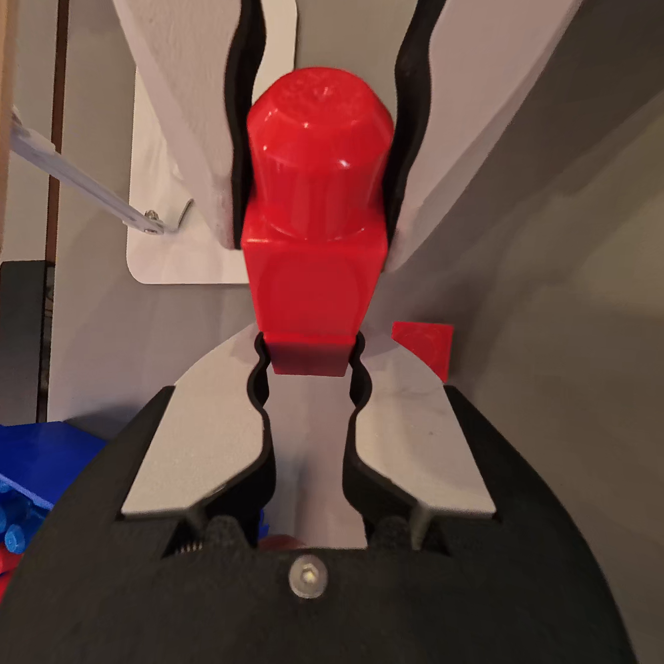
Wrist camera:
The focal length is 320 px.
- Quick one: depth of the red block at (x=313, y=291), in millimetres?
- 82 mm
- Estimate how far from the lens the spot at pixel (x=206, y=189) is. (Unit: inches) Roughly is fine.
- 3 in
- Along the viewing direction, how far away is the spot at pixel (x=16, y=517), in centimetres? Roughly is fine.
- 27 cm
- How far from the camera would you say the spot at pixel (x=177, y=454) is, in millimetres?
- 68 mm
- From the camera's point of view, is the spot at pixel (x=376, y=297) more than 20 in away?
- Nope
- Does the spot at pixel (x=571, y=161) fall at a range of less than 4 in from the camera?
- Nope
